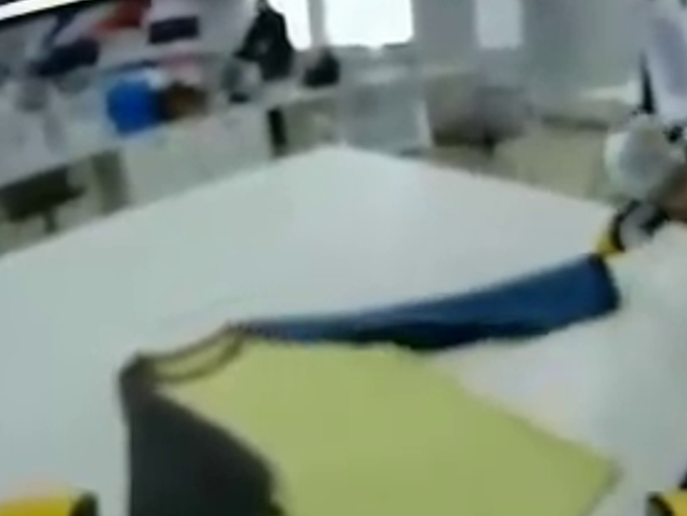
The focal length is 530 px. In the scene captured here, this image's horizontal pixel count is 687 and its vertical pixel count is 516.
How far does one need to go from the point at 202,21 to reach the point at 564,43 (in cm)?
395.1

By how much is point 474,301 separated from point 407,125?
7.585 feet

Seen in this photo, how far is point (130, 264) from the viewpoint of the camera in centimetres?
86.5

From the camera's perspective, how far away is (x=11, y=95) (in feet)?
16.784

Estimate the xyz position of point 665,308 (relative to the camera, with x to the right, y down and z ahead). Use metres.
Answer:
(0.392, 0.059, 0.555)

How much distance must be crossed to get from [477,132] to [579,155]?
0.980 m

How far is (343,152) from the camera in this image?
4.623 ft

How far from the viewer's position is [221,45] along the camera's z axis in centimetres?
550.9

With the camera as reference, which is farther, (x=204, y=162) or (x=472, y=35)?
(x=472, y=35)

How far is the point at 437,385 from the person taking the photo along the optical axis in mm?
488

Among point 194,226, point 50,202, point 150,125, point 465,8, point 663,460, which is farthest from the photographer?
point 465,8

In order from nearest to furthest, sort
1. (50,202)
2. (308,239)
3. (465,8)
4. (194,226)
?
(308,239) → (194,226) → (50,202) → (465,8)

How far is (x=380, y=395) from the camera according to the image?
48.6cm

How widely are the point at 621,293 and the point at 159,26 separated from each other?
558.8cm

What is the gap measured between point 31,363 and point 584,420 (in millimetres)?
650

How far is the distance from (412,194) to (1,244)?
2.696 meters

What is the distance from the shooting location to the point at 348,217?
0.946 m

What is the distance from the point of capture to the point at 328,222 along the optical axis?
935 mm

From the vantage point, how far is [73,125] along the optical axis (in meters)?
2.287

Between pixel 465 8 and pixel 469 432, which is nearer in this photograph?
pixel 469 432

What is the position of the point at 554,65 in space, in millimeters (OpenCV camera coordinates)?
(2170, -2025, 4935)

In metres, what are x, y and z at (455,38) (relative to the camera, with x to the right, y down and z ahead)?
(0.987, -1.990, 4.405)
